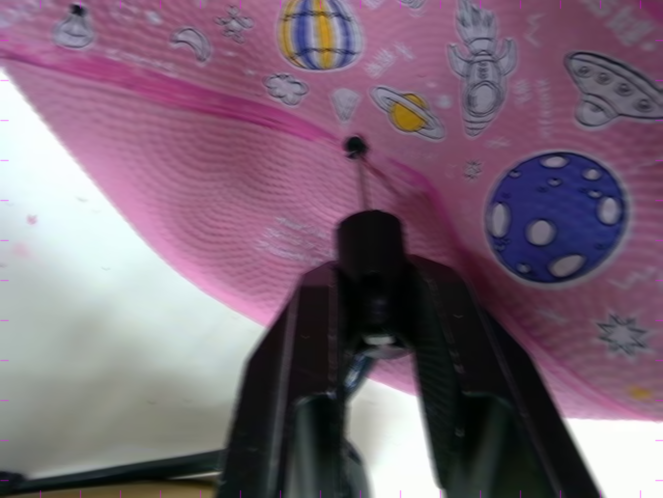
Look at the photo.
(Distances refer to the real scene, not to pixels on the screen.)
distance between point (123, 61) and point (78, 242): 0.125 m.
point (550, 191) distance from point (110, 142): 0.095 m.
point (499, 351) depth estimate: 0.066 m.
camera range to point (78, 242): 0.181 m.
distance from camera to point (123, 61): 0.084 m.
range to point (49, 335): 0.187 m.
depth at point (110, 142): 0.092 m.
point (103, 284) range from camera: 0.184 m.
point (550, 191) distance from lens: 0.079 m.
